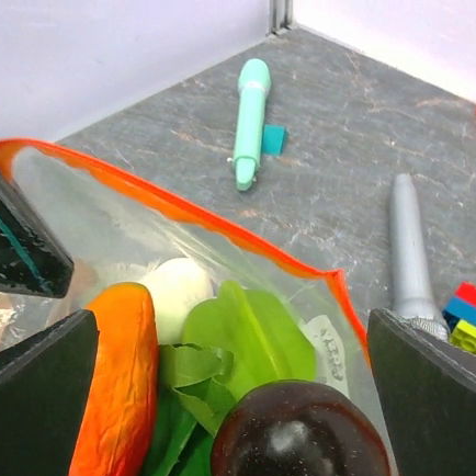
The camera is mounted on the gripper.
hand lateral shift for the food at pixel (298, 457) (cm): 2 right
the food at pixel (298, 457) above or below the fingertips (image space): below
